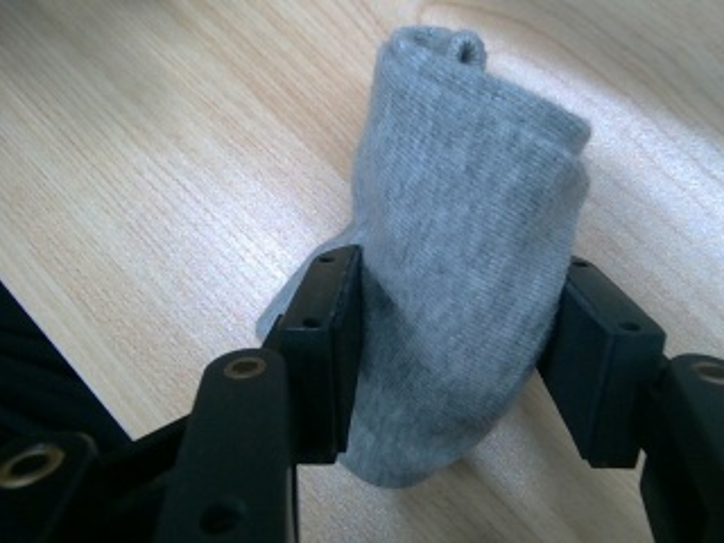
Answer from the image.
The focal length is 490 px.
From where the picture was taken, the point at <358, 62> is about 130 millimetres away.
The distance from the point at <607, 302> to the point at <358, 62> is 91 millimetres.
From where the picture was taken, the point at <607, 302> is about 74 millimetres away.
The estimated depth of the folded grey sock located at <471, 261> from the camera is 75 millimetres.
